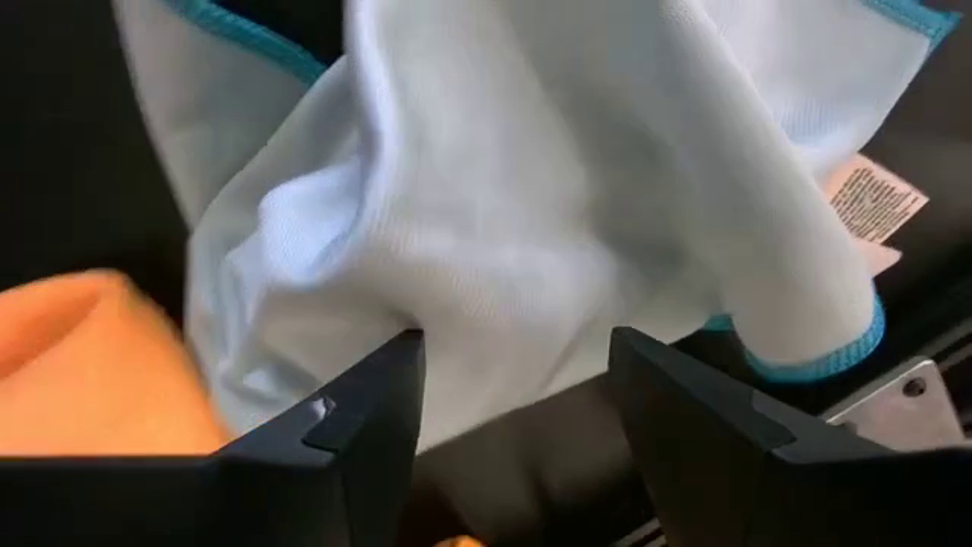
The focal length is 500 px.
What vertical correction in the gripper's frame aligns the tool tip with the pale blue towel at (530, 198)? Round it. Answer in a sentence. The TCP, moving up or down in the gripper frame to center on the pale blue towel at (530, 198), needs to go 3 centimetres up.
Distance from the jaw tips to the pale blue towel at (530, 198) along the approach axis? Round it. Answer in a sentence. In the gripper's forward direction, the gap from the tips to the pale blue towel at (530, 198) measures 2 centimetres.
